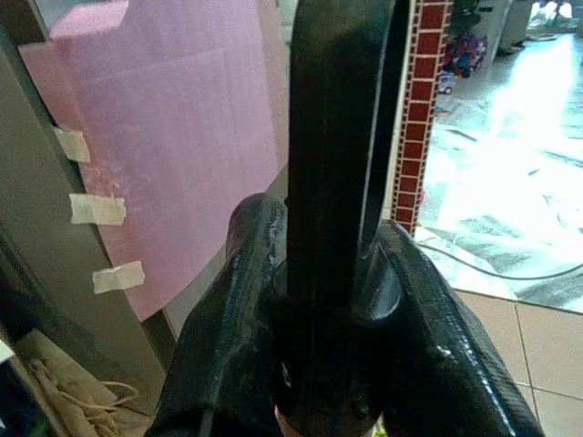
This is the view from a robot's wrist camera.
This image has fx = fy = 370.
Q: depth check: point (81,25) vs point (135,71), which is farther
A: point (135,71)
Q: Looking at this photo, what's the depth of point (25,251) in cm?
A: 54.2
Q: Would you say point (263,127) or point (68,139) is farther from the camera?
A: point (263,127)
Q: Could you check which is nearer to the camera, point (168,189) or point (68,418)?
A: point (168,189)
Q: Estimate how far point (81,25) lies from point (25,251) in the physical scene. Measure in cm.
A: 35.9
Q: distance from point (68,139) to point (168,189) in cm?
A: 13.8
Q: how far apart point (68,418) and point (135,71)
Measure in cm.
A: 68.2
